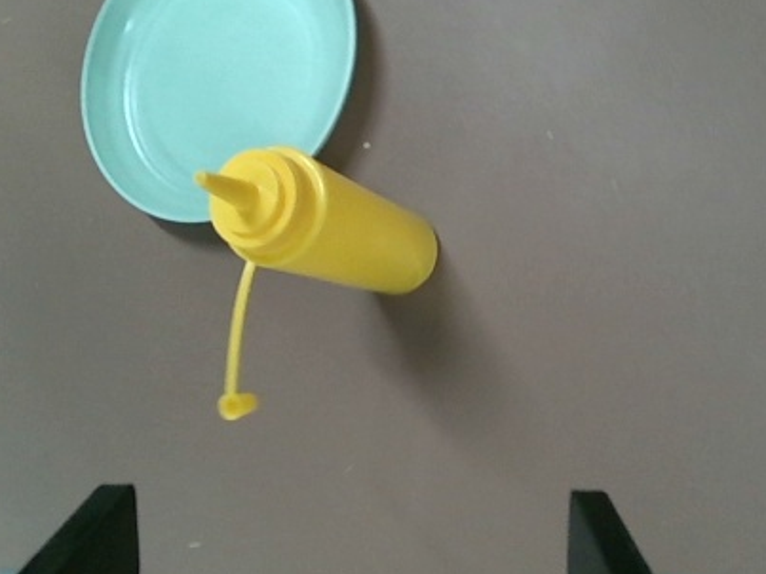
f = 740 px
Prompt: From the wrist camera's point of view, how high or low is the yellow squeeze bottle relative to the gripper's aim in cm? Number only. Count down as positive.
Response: -5.5

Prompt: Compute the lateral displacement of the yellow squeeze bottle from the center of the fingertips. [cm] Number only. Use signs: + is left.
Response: +2.8

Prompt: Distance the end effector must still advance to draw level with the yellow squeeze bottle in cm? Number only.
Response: 10.9

